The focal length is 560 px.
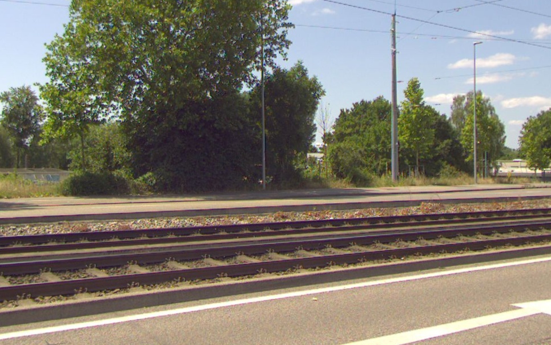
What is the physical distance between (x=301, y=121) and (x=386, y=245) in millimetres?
26551

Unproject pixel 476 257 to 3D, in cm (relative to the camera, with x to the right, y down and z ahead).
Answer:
(289, 118, 881)

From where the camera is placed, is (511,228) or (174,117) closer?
(511,228)

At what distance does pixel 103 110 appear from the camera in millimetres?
31371

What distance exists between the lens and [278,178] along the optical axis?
33832 mm

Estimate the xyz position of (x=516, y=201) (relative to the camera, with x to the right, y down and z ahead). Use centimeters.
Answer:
(890, 99, 2277)

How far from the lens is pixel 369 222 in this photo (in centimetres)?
1411

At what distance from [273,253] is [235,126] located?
24.4 m

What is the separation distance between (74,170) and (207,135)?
7332 mm

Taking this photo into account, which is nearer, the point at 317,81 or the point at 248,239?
the point at 248,239

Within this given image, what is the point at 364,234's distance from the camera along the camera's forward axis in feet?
38.7

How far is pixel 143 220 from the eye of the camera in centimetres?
1288

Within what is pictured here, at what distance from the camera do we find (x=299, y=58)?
35.7m

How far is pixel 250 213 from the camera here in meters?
14.9

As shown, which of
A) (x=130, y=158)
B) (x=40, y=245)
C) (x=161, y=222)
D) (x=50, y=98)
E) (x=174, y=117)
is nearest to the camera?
(x=40, y=245)

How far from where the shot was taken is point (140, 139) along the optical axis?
32.4 metres

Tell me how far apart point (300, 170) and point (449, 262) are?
27308 mm

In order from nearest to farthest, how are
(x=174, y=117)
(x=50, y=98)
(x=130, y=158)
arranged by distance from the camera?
(x=50, y=98), (x=174, y=117), (x=130, y=158)

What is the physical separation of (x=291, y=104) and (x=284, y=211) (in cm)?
1972

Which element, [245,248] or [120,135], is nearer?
[245,248]

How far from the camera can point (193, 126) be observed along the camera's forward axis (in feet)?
96.6

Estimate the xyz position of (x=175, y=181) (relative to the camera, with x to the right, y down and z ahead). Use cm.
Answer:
(-534, 46, 2957)

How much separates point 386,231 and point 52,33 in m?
20.9
